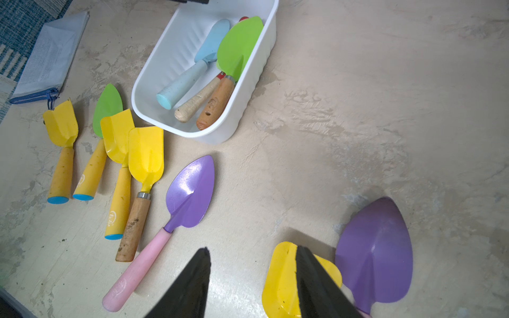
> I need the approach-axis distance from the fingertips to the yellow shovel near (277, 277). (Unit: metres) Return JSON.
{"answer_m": 0.067}
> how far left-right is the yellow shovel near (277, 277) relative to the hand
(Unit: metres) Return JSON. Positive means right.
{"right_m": 0.030}
